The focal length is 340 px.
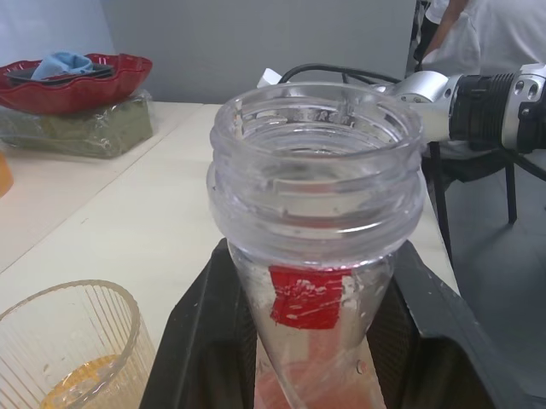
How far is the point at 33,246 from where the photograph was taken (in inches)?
12.89

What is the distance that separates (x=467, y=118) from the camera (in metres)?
0.28

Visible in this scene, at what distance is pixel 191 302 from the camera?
64 millimetres

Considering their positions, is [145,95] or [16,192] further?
[145,95]

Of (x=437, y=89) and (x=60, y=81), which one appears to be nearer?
(x=437, y=89)

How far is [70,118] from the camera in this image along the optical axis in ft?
1.52

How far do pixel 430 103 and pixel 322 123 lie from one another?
0.858 ft

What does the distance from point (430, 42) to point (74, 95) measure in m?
0.90

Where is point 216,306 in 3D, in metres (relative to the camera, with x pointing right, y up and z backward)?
(-0.010, -0.019, -0.062)

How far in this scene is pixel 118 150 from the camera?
48.9 cm

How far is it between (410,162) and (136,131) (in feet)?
1.74

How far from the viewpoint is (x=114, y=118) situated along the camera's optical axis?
480mm

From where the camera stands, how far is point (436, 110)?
0.29m

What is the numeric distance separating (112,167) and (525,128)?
46.7 centimetres

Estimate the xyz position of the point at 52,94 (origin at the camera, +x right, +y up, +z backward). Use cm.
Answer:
(-28.1, 13.9, -42.7)

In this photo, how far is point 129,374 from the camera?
13.4 cm

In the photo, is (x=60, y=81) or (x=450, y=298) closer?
(x=450, y=298)

